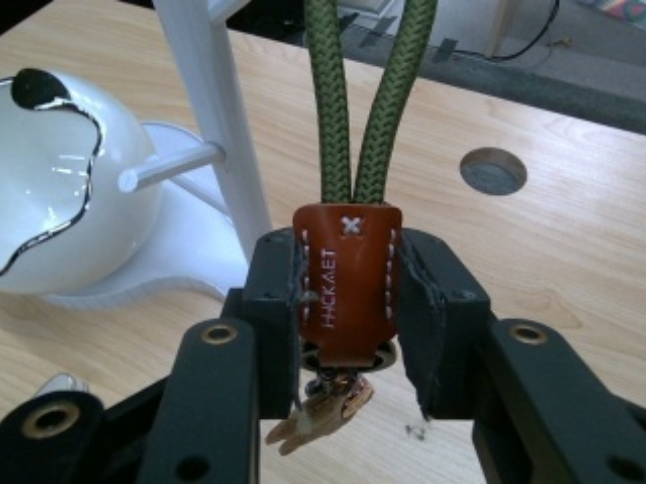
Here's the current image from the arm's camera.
Check whether the distance from the camera to the surface at [118, 331] exceeds 0.58 m.
Nope
What's the z-distance of the surface at [178, 85] from the camera in m? A rough figure will do. Number only.
0.42
Taking depth into account, what's the distance between the surface at [473, 335] and the surface at [178, 85] in m? A rough figure will do. Number only.
0.41
Would you say the surface at [13, 357] sits under 0.2 m away from the camera?
Nope
Need the farther of the surface at [473, 335] and the surface at [469, 249] from the camera.
surface at [469, 249]
